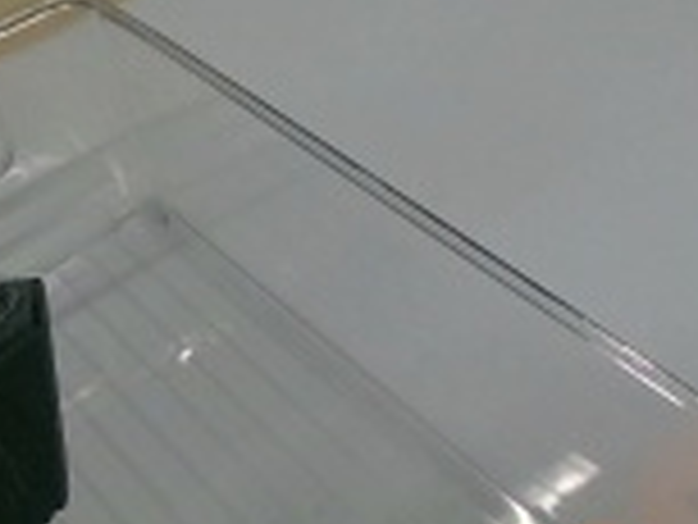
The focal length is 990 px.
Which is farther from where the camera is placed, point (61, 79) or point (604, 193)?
point (61, 79)

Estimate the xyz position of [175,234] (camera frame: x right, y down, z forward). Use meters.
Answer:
(-0.054, -0.009, 0.322)

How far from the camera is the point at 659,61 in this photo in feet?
1.163

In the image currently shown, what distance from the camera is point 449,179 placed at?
0.324 metres

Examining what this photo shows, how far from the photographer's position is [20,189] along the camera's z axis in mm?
351

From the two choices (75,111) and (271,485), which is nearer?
(271,485)

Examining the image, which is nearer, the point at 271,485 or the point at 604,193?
the point at 271,485

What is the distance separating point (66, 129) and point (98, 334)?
103 millimetres

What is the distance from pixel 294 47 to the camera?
1.283ft

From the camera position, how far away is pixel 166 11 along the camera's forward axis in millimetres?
424

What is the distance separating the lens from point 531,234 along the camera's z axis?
0.301 m

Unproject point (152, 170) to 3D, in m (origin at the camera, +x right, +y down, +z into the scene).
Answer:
(-0.066, -0.031, 0.348)

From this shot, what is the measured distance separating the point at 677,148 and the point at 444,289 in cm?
14.9

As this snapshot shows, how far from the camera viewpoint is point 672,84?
0.345 metres

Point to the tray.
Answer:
(403, 193)

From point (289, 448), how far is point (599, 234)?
114 mm

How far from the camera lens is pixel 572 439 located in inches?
9.79

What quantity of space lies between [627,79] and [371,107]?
0.093 metres
